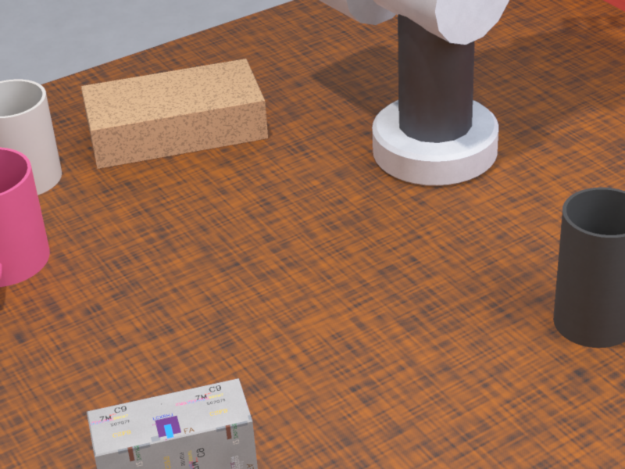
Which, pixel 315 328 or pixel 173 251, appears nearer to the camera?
pixel 315 328

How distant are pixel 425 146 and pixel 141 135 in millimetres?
282

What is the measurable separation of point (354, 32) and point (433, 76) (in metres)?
0.322

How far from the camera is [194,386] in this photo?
3.316 ft

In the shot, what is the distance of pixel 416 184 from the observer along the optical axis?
1.218 m

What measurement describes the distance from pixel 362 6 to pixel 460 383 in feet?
1.351

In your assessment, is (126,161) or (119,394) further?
(126,161)

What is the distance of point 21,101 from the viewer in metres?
1.249

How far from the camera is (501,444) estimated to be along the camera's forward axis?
3.099ft

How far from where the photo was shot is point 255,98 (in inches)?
50.19

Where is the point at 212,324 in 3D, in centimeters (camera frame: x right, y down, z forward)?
(-8.5, 7.5, 107.1)

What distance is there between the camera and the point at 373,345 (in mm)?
1039

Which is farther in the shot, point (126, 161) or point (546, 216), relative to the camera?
point (126, 161)

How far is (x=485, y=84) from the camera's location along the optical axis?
53.69 inches

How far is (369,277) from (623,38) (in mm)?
509

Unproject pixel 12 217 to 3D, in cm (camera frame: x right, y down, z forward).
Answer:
(-25.8, -1.4, 109.1)

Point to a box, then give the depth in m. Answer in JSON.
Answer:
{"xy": [174, 112], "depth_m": 1.260}

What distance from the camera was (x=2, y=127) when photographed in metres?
1.186
